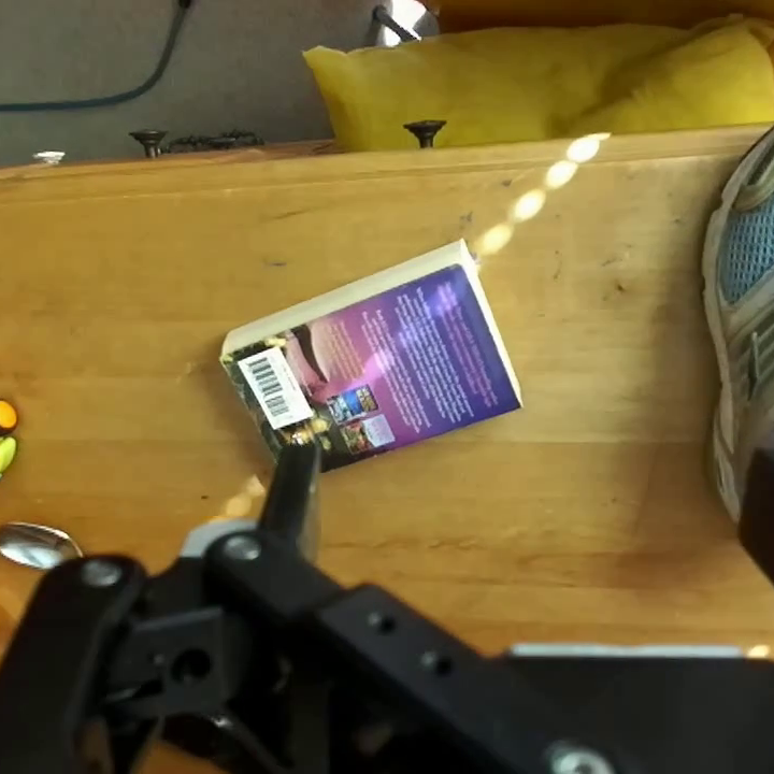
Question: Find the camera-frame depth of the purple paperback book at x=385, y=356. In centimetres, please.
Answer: 49.3 cm

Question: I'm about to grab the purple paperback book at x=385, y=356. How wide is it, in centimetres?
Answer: 11.1 cm

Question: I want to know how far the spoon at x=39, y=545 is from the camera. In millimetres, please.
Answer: 607 mm

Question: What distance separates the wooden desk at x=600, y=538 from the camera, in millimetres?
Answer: 550 mm

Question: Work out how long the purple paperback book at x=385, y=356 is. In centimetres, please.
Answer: 16.9 cm

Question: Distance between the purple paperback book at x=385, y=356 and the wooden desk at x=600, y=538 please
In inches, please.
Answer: 8.0 in

